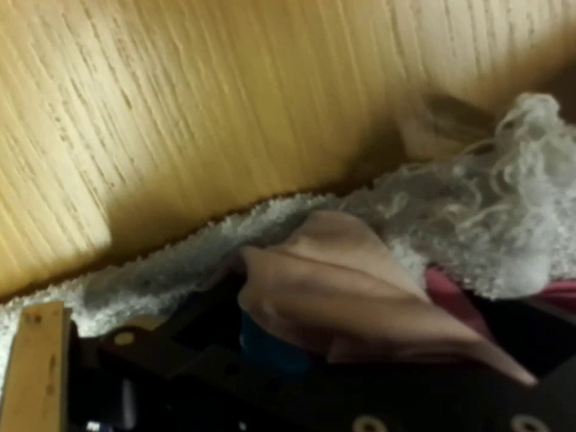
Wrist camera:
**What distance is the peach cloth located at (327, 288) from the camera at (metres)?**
0.114

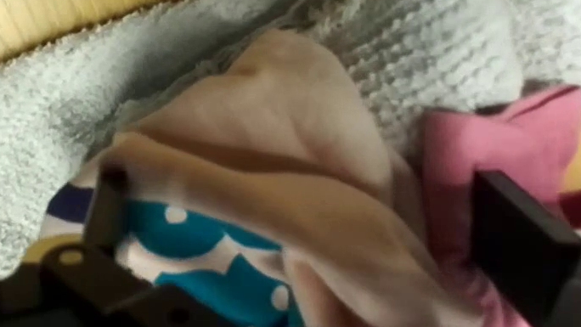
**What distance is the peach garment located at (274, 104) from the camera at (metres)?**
0.160

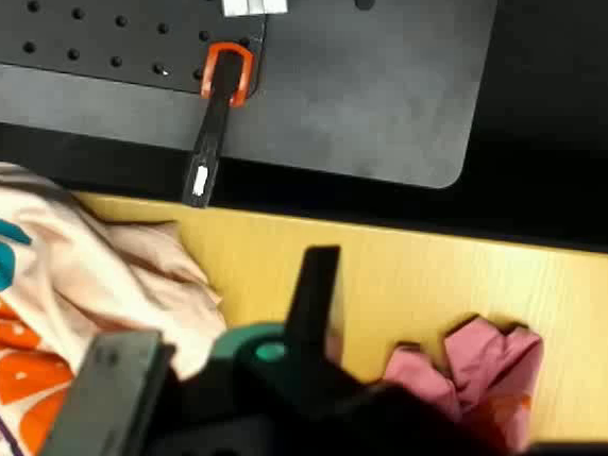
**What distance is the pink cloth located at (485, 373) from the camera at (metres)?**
0.587

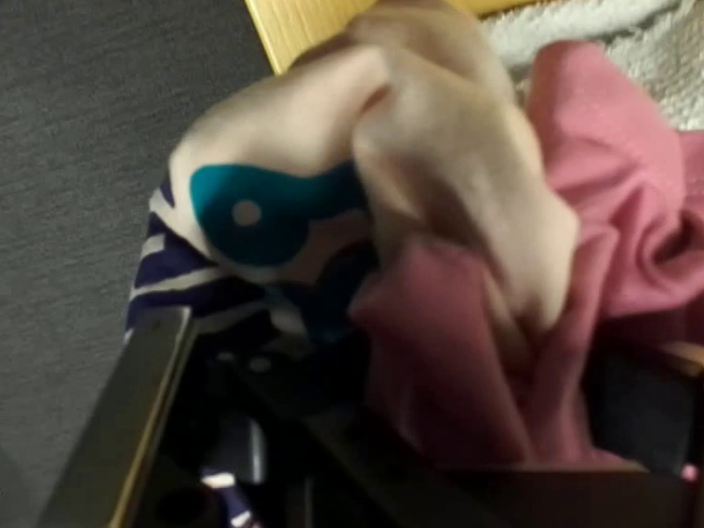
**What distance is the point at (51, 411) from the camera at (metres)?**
1.616

